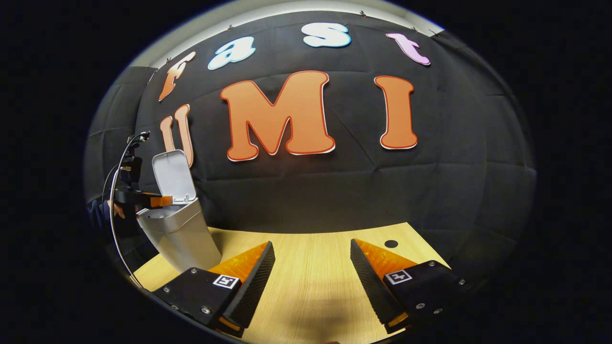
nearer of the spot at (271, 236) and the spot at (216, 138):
the spot at (216, 138)
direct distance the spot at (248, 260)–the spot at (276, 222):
50.0 cm
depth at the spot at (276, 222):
57.9 cm
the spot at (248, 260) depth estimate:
10.2 cm
